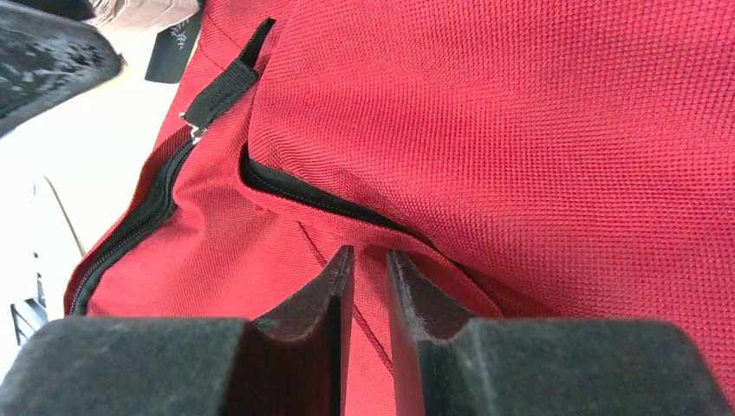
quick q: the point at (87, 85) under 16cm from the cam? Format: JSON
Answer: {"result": true}
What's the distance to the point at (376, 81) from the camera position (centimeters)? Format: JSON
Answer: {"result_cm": 10.6}
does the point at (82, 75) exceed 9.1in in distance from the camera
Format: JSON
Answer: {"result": false}
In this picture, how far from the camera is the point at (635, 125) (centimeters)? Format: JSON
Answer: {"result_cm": 8.1}
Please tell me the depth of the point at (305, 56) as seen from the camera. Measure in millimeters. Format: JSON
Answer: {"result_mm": 116}
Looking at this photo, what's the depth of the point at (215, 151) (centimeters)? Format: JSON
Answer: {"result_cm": 15.6}
